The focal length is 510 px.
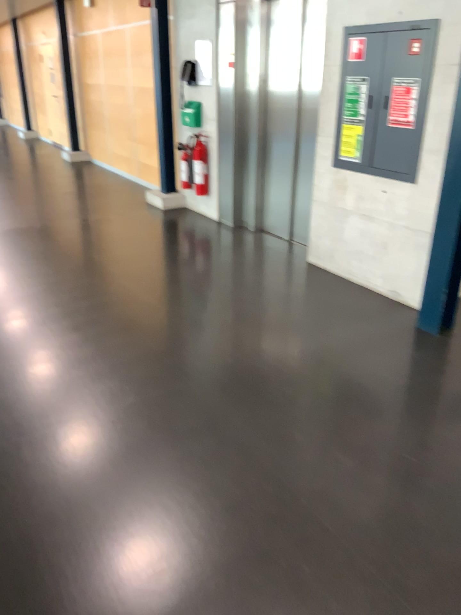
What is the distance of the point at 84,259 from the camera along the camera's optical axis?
4598 millimetres

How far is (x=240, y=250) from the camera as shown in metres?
4.83

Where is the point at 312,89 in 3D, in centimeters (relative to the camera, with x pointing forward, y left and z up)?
(444, -71, 183)

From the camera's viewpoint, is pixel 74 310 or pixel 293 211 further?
pixel 293 211

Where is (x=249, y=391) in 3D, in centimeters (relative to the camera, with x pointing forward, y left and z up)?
(266, -10, -47)

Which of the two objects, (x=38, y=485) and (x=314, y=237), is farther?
(x=314, y=237)

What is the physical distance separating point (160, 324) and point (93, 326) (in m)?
0.43

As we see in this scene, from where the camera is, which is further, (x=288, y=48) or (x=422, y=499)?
(x=288, y=48)

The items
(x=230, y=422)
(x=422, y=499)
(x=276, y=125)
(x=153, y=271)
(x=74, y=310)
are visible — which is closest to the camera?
(x=422, y=499)

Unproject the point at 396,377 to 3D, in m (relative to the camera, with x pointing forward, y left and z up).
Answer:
(2.80, -0.91, -0.42)

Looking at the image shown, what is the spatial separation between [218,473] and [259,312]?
160 cm

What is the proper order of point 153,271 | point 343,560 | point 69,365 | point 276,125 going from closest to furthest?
point 343,560
point 69,365
point 153,271
point 276,125

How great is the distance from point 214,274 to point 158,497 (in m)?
2.45

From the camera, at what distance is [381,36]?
11.0 ft

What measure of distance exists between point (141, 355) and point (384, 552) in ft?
5.59

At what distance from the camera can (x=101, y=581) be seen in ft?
5.44

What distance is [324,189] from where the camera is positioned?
13.6 feet

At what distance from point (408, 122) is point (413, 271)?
3.21 ft

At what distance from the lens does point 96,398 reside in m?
2.59

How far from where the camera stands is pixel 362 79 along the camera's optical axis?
11.7 ft

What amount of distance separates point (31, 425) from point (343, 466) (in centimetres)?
142

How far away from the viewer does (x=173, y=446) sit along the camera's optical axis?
2258mm

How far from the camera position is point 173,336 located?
3215mm
